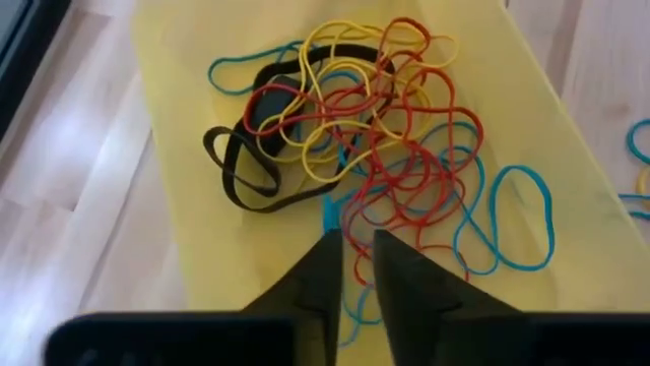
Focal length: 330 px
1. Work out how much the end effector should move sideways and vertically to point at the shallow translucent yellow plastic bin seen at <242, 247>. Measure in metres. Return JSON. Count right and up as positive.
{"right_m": -0.067, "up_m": -0.057}
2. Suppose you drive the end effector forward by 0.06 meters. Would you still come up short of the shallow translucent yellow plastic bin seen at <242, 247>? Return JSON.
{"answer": true}
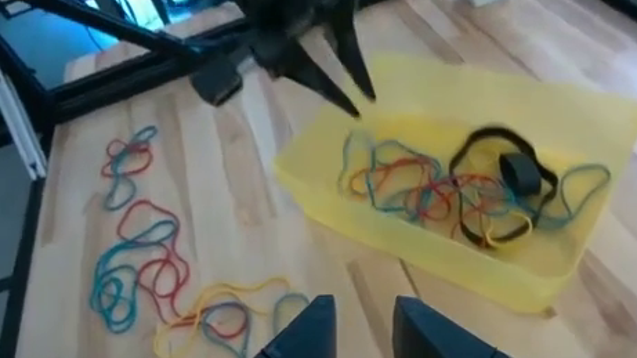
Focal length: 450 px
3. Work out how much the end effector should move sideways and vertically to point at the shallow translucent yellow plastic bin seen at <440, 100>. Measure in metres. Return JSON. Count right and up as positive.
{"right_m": 0.102, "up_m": 0.029}
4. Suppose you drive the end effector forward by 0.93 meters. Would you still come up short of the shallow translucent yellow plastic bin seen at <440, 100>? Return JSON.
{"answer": false}
